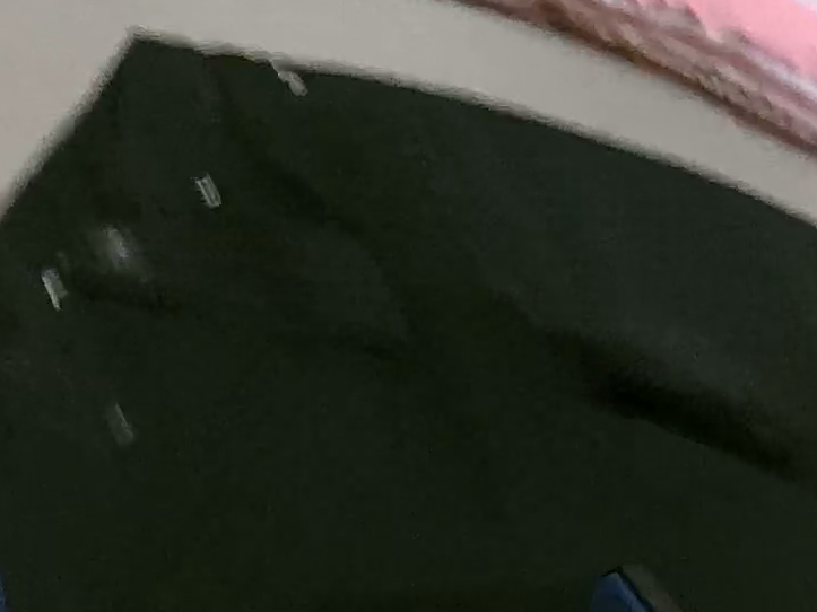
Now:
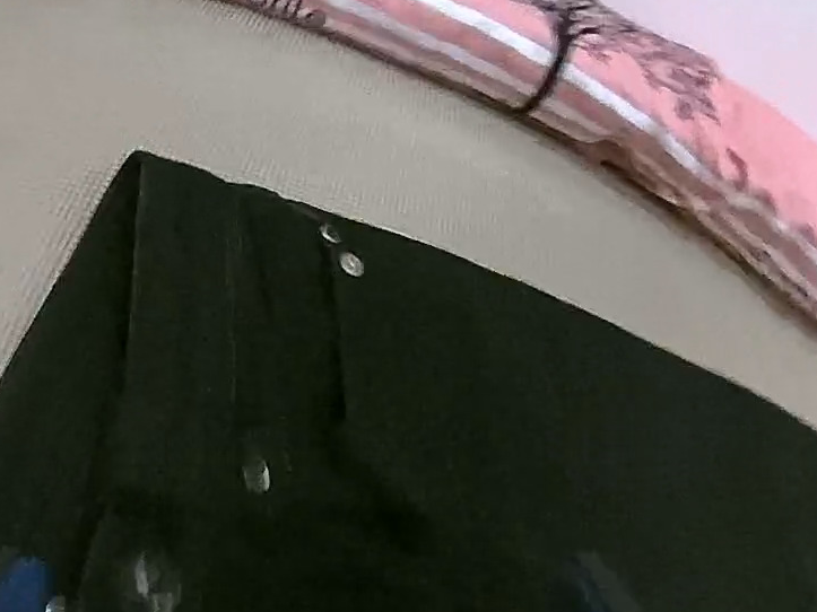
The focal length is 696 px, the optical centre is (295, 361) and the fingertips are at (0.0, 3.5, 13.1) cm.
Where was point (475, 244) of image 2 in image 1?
[414, 75]
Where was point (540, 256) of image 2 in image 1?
[477, 81]
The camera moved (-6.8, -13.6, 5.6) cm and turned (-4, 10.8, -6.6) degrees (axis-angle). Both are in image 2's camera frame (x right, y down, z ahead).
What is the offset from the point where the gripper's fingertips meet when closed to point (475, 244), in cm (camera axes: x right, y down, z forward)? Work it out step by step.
In image 1: (414, 75)
Lens distortion: too large to triangulate
Depth by eye ≈ 32.1 cm
Right of the camera ≈ 8.6 cm
Down from the camera ≈ -5.6 cm
Offset = (right, down, depth) - fingertips = (8.6, -5.6, 32.1) - (0.0, 3.5, 13.1) = (8.6, -9.1, 19.0) cm
Would the fingertips close on that exact spot? no
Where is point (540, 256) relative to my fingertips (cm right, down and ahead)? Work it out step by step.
In image 1: (477, 81)
Lens distortion: too large to triangulate
Depth by eye ≈ 33.4 cm
Right of the camera ≈ 12.4 cm
Down from the camera ≈ -5.3 cm
Offset = (right, down, depth) - fingertips = (12.4, -5.3, 33.4) - (0.0, 3.5, 13.1) = (12.4, -8.8, 20.3) cm
Would the fingertips close on that exact spot? no
